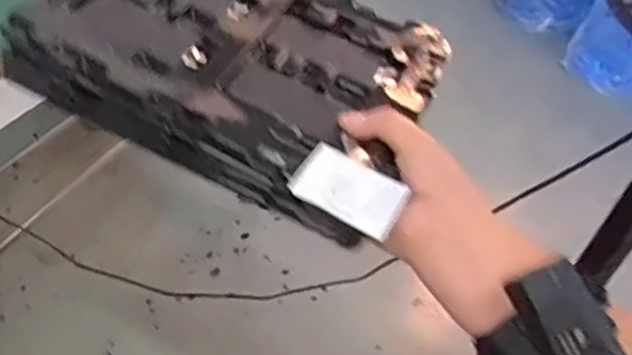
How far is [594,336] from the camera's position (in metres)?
0.342

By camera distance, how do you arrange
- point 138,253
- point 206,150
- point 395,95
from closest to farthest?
point 206,150 → point 395,95 → point 138,253

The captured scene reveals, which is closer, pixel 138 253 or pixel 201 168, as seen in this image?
pixel 201 168

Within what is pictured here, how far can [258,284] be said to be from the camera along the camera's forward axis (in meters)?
1.364

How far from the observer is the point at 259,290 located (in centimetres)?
136.4

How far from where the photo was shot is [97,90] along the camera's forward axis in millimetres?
410

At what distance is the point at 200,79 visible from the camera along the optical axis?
17.55 inches

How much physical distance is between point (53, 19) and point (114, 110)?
8.0cm

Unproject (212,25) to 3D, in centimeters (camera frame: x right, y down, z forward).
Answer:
(-8.2, -11.8, 50.0)

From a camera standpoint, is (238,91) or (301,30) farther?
(301,30)

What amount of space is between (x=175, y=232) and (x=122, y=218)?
0.119 meters

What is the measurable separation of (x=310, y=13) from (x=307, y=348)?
3.111ft

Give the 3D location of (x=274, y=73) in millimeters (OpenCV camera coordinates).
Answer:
(-33, -75, 476)

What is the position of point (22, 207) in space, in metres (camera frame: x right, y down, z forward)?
(-0.674, 0.068, 1.397)

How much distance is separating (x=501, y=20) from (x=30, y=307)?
1.927m

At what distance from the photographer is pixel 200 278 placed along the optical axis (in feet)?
4.479

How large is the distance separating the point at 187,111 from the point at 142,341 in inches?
35.12

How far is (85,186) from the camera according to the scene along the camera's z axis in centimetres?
130.9

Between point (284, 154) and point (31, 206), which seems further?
point (31, 206)

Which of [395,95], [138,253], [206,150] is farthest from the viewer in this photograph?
[138,253]

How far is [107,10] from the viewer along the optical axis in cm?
45.7

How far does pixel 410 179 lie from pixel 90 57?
22.3 centimetres

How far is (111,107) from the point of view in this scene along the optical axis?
414 mm
